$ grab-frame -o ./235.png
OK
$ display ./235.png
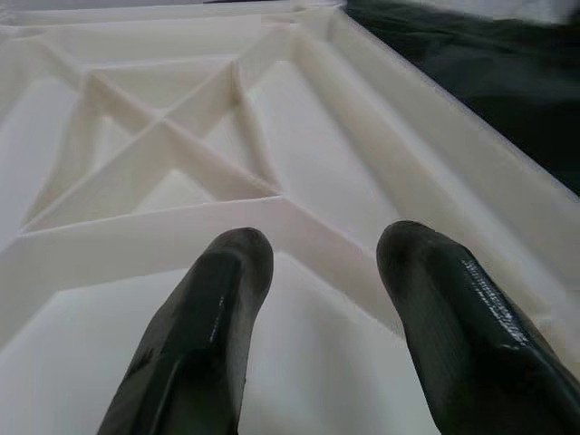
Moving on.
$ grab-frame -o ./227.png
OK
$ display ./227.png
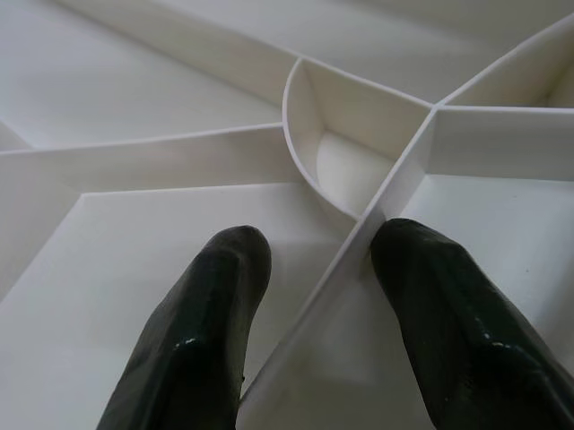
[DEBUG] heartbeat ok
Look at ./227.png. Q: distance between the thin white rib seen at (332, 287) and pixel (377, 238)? Roughly 1.7 cm in a straight line.
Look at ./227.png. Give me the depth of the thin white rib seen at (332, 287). Approximately 9.2 cm.
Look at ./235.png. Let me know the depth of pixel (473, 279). 6.6 cm.
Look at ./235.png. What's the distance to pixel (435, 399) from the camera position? Roughly 6.8 cm.
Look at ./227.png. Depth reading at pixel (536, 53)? Depth: 9.9 cm.
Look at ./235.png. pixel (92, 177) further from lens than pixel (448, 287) Yes
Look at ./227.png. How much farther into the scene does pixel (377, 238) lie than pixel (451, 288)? Looks like 2.4 cm.
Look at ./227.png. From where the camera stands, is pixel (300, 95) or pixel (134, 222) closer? Pixel (300, 95), I think.
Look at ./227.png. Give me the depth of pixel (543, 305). Estimated at 8.7 cm.
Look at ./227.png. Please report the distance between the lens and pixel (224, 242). Looks like 8.2 cm.
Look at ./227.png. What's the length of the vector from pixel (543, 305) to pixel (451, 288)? Around 4.0 cm, point to point.
